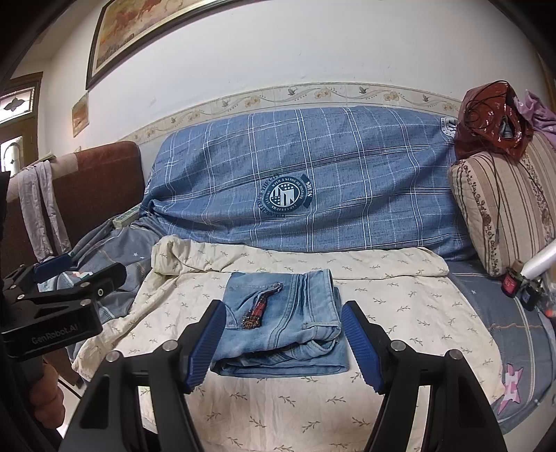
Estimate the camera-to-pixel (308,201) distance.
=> 58.8 cm
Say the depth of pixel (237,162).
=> 63.0 cm
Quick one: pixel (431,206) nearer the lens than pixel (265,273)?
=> no
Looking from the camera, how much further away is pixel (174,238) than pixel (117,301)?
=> 16.3 cm
